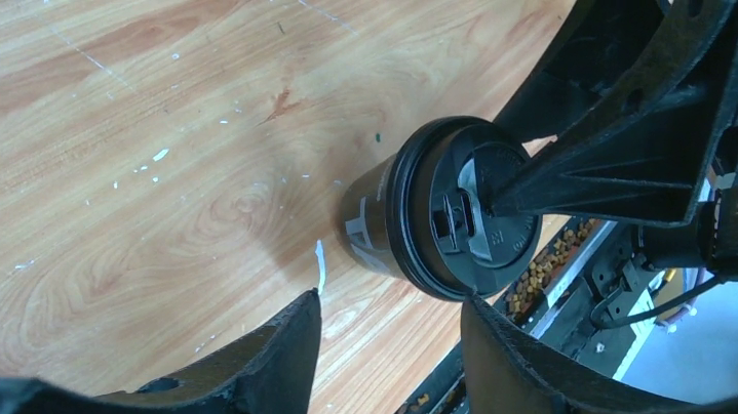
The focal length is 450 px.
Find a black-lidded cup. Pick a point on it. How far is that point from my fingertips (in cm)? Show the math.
Where the fingertips would meet: at (390, 302), depth ≈ 14.9 cm
Black-lidded cup: at (421, 235), depth ≈ 18.8 cm
Forward = object depth − fingertip depth = 18.8 − 14.9 = 3.9 cm
Right of the fingertips ≈ 1.3 cm
Down from the fingertips ≈ -2.4 cm
Total distance = √(forward² + right² + down²) = √(3.9² + 1.3² + (-2.4)²) = 4.8 cm
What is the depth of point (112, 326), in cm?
21.6
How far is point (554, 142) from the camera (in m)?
0.17
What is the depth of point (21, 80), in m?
0.20
